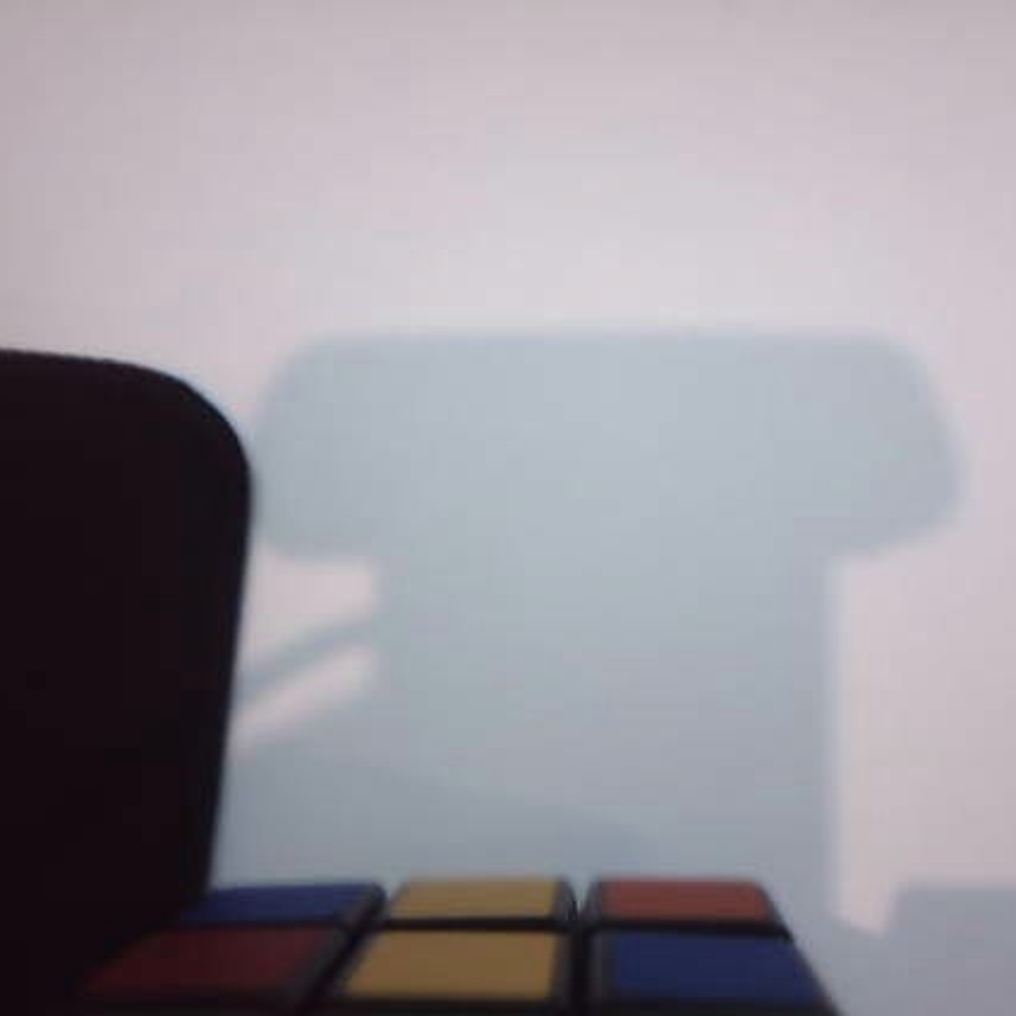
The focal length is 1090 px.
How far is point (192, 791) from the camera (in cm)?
12.6
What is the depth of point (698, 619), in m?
0.130
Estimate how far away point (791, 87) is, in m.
0.138
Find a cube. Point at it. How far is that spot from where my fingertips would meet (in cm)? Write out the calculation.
Where the fingertips would meet: pixel (475, 996), depth ~ 9.6 cm
Cube: pixel (401, 969), depth ~ 8.7 cm
Forward = object depth - fingertip depth = 8.7 - 9.6 = -0.9 cm
Right of the fingertips ~ -0.5 cm
Down from the fingertips ~ -0.6 cm
Distance = sqrt(forward**2 + right**2 + down**2) = sqrt((-0.9)**2 + (-0.5)**2 + (-0.6)**2) = 1.2 cm
